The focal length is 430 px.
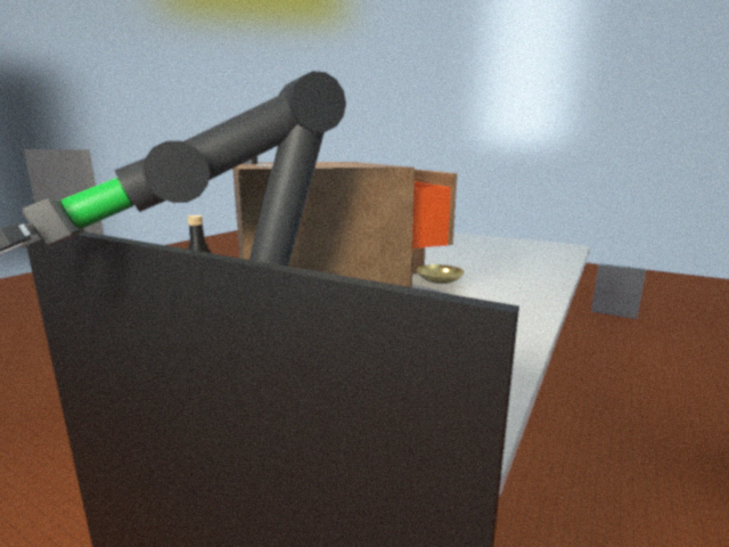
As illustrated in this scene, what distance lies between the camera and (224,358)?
57.8 centimetres

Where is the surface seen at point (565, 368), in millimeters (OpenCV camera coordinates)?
(1178, 557, 2526)

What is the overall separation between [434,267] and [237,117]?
842 mm

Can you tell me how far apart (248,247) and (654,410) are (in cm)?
223.8

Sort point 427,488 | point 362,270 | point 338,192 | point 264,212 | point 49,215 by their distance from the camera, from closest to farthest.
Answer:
point 427,488
point 49,215
point 264,212
point 338,192
point 362,270

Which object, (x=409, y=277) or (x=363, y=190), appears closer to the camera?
(x=363, y=190)

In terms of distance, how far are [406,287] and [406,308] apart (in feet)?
0.077

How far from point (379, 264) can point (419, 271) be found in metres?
0.455

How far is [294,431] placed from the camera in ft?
1.778

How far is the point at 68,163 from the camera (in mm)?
1776

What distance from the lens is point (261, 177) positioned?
739 mm

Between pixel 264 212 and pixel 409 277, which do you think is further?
pixel 409 277

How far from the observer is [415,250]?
1.311m

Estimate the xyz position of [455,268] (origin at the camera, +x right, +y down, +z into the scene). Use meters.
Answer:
(0.273, -0.015, 1.300)

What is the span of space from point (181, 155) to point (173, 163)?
0.015 m

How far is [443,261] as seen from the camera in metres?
1.489

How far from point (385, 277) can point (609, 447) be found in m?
1.604

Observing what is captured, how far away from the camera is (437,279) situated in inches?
47.38

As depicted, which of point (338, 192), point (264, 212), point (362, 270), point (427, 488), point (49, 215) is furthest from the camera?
point (362, 270)

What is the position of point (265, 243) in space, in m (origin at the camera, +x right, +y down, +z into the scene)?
(-0.149, -0.046, 0.652)

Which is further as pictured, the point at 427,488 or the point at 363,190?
the point at 363,190

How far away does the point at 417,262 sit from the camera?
132.3cm

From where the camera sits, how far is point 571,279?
1.283 meters
